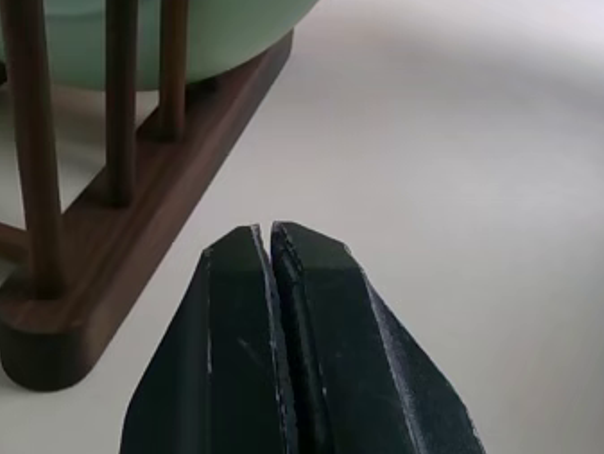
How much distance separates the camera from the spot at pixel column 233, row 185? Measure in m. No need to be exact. Approx. 0.23 m
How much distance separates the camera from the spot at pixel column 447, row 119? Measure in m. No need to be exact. Approx. 0.29 m
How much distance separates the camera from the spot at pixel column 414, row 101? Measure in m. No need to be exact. Approx. 0.30 m
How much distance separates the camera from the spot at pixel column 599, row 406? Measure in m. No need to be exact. Approx. 0.18 m
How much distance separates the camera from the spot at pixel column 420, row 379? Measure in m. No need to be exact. Approx. 0.07 m
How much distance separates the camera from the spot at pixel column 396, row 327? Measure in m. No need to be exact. Approx. 0.08 m
